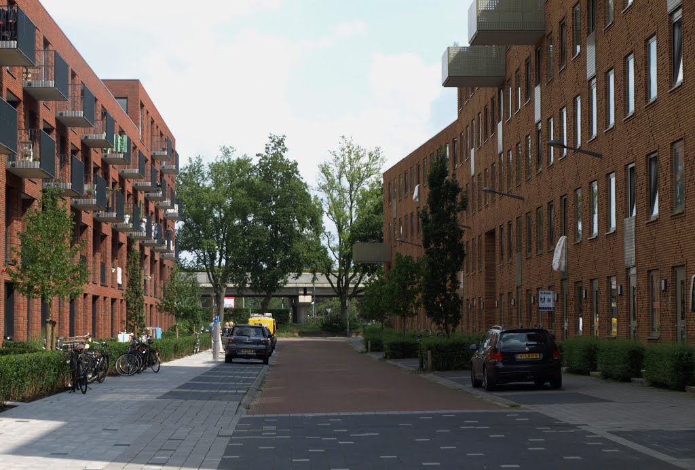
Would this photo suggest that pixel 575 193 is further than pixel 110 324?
No

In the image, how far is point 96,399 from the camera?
20828 millimetres

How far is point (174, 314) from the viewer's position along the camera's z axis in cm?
6059

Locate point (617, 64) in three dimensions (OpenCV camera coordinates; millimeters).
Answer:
(8031, -5049, 31312)

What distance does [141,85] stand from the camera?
6297 centimetres

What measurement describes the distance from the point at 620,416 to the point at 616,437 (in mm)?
3122

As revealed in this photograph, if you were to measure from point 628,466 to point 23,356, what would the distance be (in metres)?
13.6

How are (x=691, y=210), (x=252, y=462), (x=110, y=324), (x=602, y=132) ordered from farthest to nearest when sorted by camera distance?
(x=110, y=324) > (x=602, y=132) > (x=691, y=210) > (x=252, y=462)

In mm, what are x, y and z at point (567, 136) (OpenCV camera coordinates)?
(7854, -3532, 37719)

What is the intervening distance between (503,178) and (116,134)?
1871 centimetres

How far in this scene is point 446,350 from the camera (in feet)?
114

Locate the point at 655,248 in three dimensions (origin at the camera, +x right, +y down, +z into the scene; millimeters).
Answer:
(8223, 372, 28172)

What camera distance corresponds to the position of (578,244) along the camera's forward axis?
36.3 meters

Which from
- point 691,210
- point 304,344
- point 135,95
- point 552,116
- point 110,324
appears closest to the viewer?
point 691,210

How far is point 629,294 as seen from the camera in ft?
102

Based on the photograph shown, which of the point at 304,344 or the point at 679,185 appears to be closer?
the point at 679,185

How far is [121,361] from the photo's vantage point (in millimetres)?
30375

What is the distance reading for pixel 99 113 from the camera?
162ft

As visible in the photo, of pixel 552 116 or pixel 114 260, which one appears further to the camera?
pixel 114 260

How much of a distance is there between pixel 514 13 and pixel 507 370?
21255 millimetres

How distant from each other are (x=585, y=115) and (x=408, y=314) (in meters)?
22.2

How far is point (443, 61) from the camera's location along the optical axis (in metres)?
48.0

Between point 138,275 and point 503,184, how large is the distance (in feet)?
57.5
